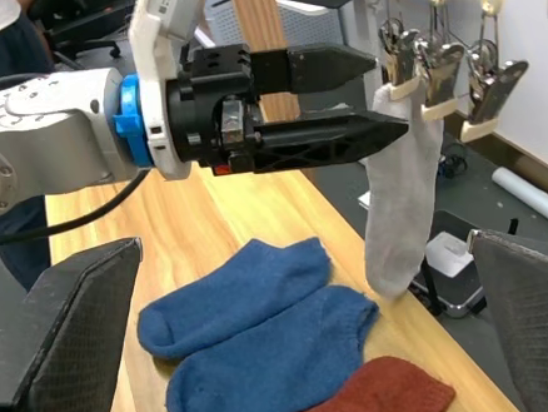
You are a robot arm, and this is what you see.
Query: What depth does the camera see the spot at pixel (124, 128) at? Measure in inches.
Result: 10 inches
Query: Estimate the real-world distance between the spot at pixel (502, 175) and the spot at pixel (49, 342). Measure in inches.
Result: 53 inches
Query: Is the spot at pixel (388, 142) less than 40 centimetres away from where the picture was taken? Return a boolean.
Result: True
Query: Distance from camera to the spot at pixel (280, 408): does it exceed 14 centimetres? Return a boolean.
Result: True
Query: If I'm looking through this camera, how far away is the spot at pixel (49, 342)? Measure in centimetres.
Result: 7 centimetres
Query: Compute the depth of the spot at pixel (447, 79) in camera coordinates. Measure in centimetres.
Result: 25 centimetres
